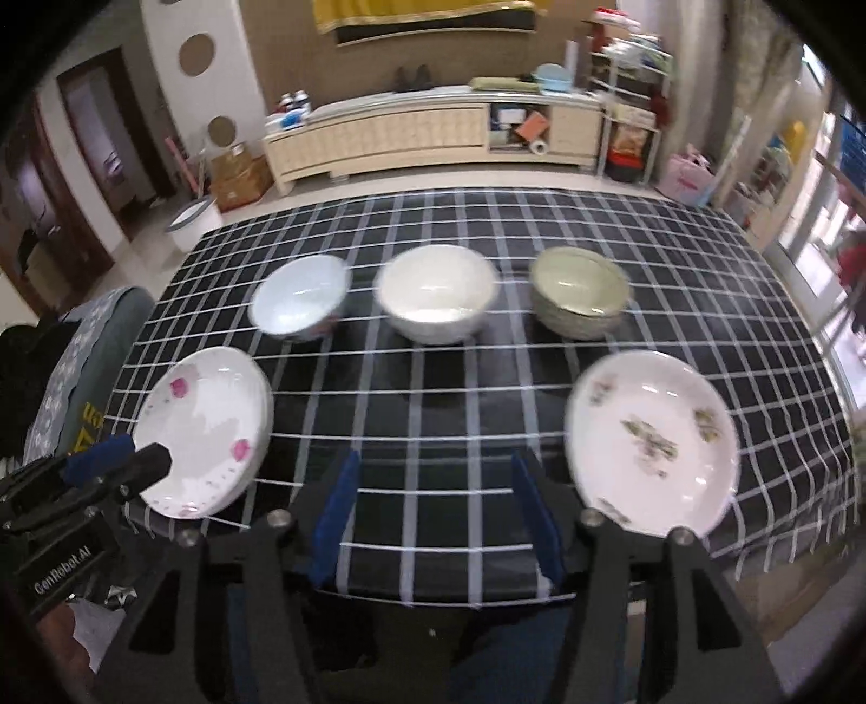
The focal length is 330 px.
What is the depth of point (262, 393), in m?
0.266
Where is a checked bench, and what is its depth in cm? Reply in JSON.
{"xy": [433, 217], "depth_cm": 46.5}
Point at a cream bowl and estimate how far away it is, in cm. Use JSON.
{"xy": [436, 301], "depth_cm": 34.6}
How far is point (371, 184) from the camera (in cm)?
145.7
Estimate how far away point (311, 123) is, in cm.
122.1
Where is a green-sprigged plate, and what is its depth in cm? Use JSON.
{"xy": [653, 442], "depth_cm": 24.3}
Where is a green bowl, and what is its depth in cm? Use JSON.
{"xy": [578, 293], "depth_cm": 33.1}
